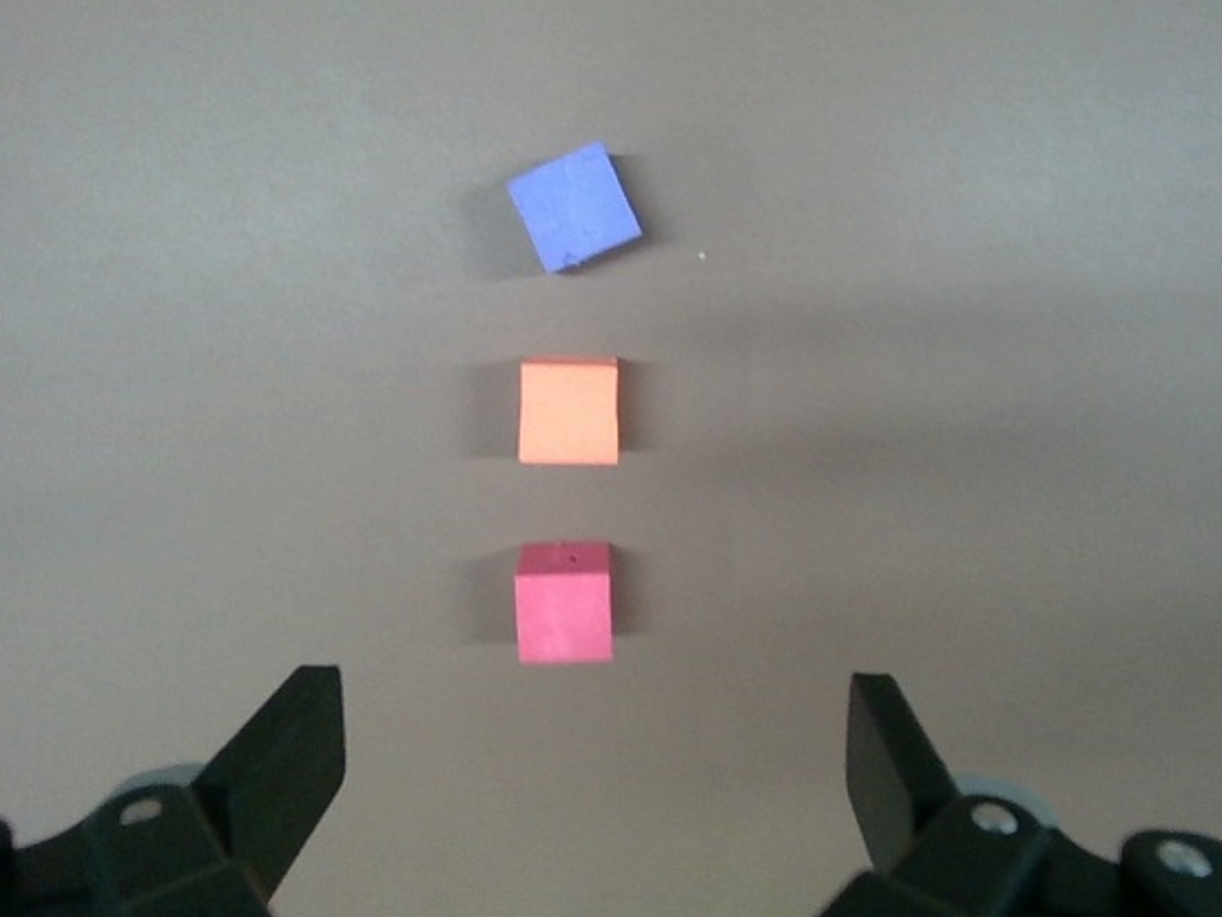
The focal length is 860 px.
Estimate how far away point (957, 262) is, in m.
0.586
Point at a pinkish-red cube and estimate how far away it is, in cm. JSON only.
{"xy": [563, 577], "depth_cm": 54.3}
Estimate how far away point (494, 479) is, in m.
0.589
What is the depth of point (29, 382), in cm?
55.5
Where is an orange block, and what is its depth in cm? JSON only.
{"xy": [567, 393], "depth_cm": 52.1}
